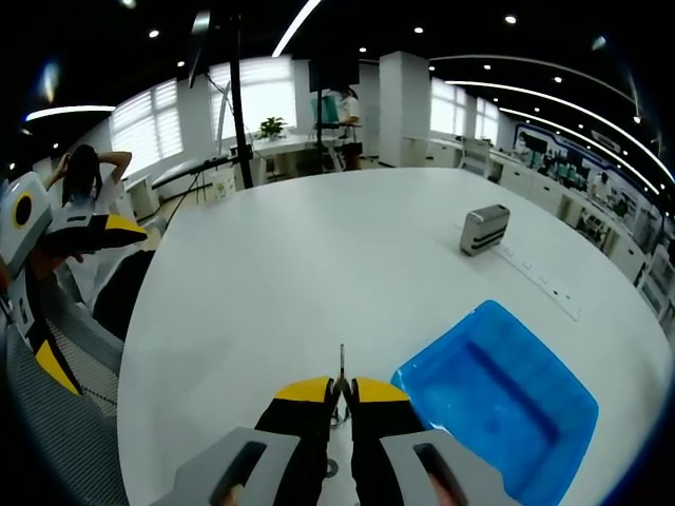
What's the distance between the container @ <496, 400> and the point at <203, 135> in meters? Tell me briefly.
Close to 4.48 m.
Is the point at <463, 157> more than 5.5 m from where the picture was taken?
no
Estimate the camera's range to the container @ <496, 400>. (Unit: meters) Answer in a sentence.
I'd estimate 0.13 m.
Distance of the point at <393, 404> from the lens in meters? Answer in a sentence.
I'd estimate 0.08 m.
